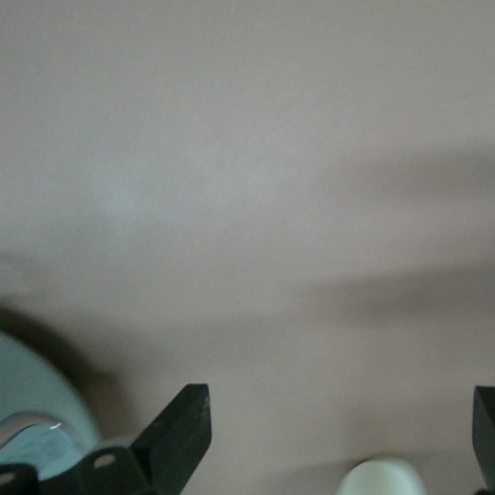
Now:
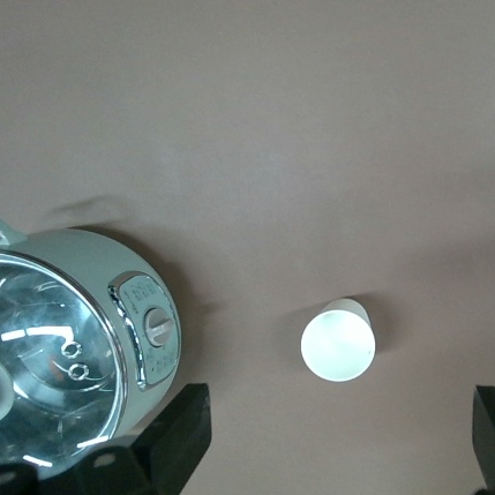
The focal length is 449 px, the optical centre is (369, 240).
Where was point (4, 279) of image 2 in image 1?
out of view
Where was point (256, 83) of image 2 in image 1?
[286, 95]
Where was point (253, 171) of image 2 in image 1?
[262, 240]
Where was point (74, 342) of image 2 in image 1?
out of view
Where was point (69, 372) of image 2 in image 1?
out of view
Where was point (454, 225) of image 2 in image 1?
out of view
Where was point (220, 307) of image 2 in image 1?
hidden
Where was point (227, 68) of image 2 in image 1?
[239, 64]
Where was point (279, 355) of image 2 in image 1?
out of view
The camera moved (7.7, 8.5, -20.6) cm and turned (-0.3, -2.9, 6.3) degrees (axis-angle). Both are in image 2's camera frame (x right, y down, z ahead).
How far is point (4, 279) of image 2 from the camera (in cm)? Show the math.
Same point in image 1: out of view, so can't triangulate
Depth by eye ~ 47.2 cm
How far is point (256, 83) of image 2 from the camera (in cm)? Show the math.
Same point in image 1: (286, 95)
Lens distortion: small
Without the rotation = (286, 95) rotated by (0.3, 2.9, -6.3) degrees = (294, 102)
Shift in x = 294 - 256 = 38 px
Pixels from centre = 294 - 369 = -75 px
Depth = (focal length * move right - pixels from centre * move ahead) / shift = (449 * 7.7 - (-75) * (-20.6)) / 38 = (3457.3 - 1545) / 38 = 1912.3 / 38 = 50.3 cm
